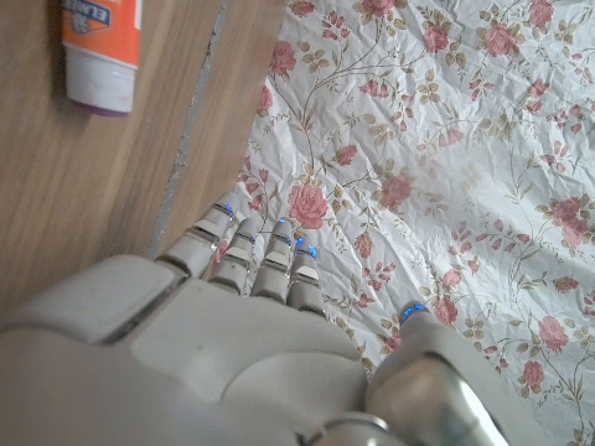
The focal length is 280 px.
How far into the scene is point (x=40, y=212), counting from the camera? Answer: 5.2in.
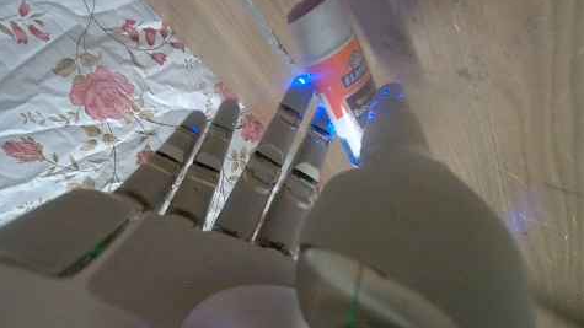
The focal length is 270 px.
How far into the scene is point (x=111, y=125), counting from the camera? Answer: 16.1in.
